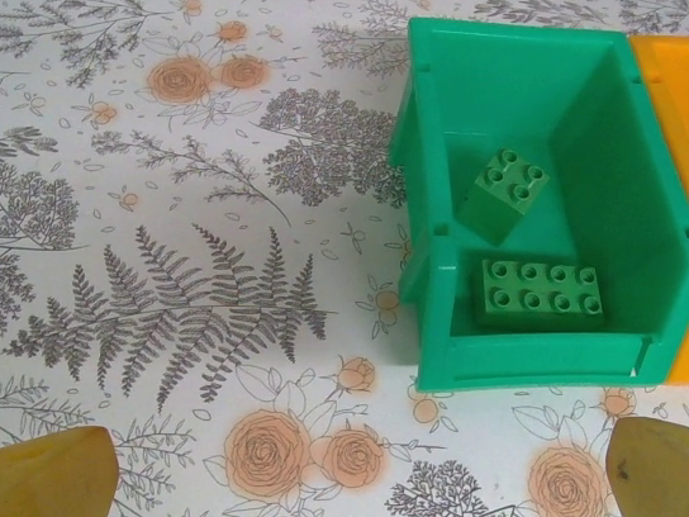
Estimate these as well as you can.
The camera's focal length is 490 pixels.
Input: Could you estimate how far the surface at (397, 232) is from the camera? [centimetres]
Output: Roughly 29.0 centimetres.
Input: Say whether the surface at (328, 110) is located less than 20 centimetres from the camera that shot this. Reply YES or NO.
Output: NO.
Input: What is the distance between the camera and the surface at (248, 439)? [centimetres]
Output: Roughly 23.4 centimetres.
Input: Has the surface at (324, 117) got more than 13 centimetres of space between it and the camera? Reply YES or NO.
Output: YES.
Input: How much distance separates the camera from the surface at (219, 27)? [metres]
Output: Roughly 0.349 metres.
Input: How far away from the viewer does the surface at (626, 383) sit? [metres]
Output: Roughly 0.231 metres.
